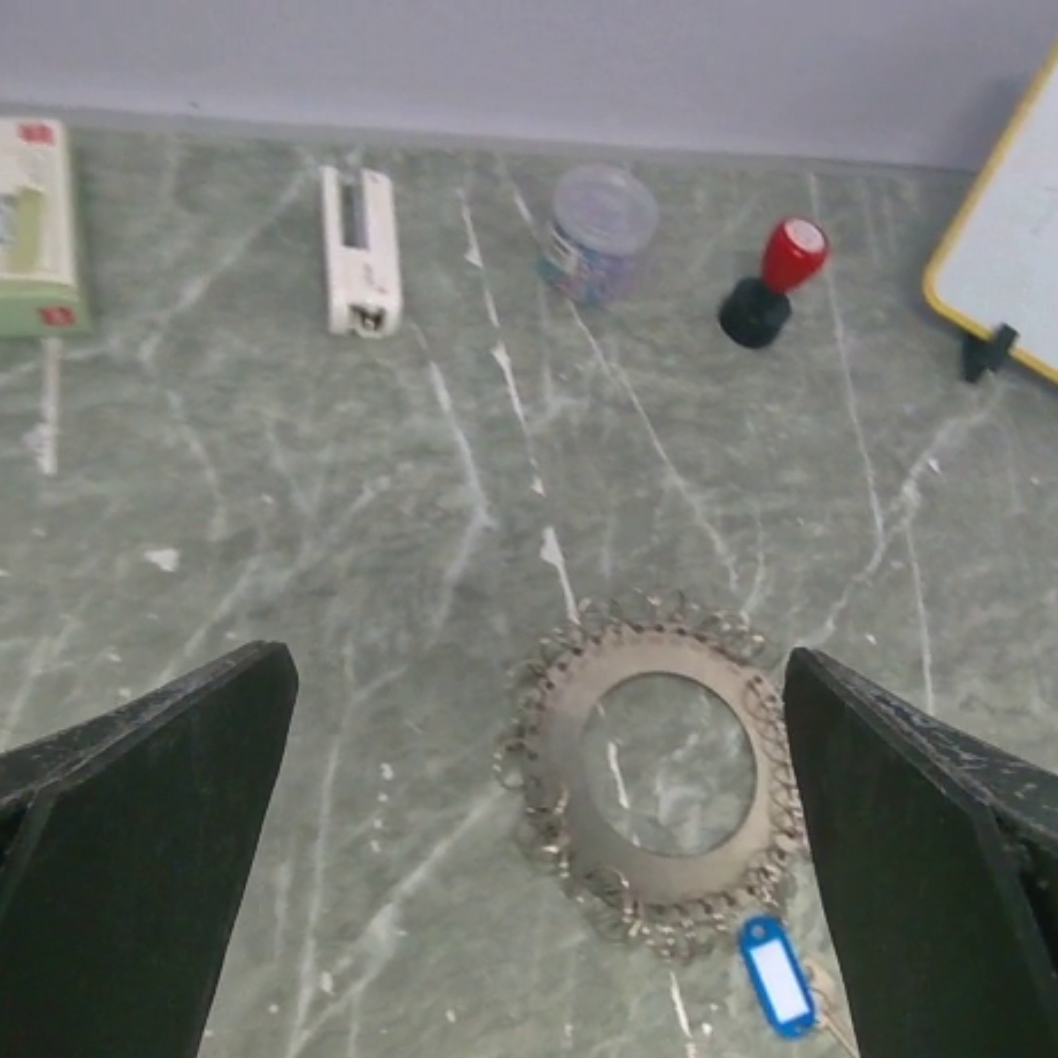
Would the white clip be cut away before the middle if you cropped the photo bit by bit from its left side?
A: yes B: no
A: yes
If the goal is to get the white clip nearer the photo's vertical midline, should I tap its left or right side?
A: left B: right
A: left
